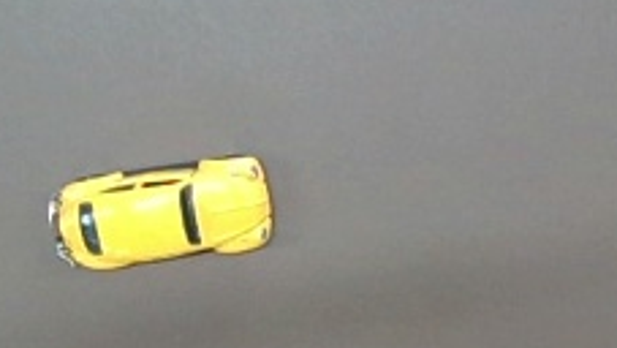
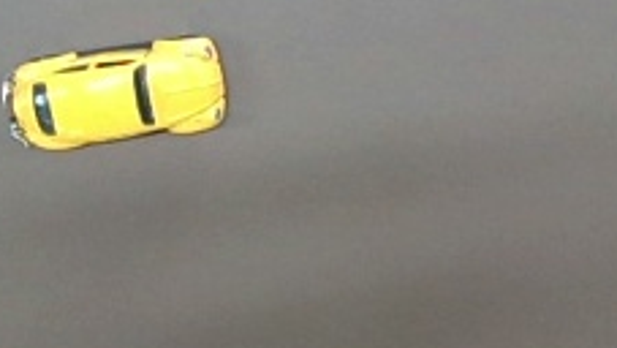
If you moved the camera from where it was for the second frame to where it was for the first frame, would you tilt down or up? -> Up
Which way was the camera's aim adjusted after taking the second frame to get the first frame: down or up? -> Up
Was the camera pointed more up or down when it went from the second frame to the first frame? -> Up
